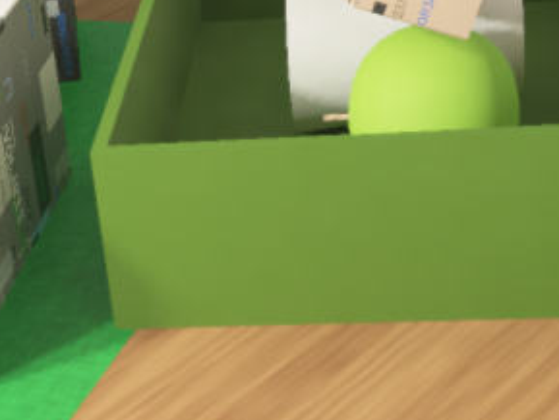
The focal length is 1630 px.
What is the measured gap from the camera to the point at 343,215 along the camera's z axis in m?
0.587

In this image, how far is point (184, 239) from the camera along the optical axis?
0.595 m

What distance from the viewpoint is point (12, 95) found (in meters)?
0.647

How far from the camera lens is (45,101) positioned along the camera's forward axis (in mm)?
691
